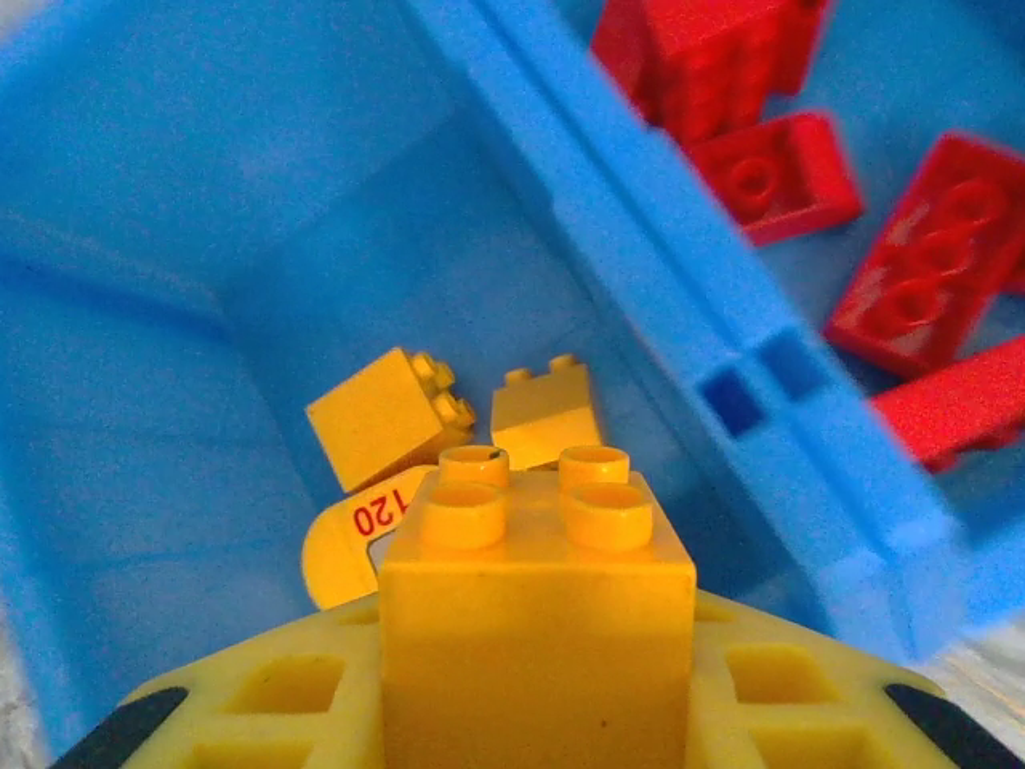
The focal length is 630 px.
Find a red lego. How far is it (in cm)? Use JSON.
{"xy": [780, 175], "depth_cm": 19.0}
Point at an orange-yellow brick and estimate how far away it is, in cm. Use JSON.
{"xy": [538, 585], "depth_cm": 5.9}
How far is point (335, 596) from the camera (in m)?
0.193
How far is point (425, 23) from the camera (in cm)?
12.4
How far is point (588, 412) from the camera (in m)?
0.182
